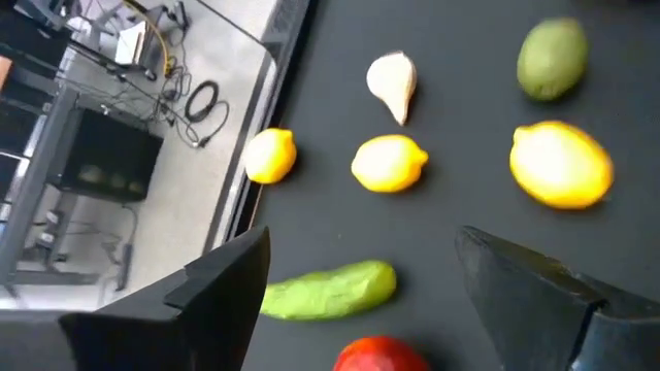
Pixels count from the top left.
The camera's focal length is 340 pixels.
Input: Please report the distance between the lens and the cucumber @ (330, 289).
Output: roughly 0.297 metres
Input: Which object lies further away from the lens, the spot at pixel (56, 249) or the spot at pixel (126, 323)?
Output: the spot at pixel (56, 249)
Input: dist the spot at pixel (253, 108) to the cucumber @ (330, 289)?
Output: roughly 1.715 metres
